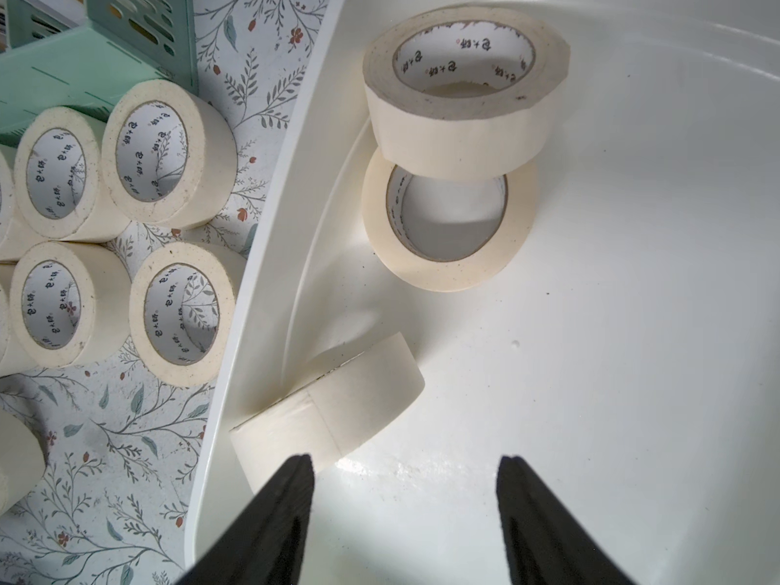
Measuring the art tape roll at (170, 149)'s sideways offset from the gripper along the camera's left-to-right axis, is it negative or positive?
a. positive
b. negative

b.

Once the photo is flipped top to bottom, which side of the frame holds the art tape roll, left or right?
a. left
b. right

a.

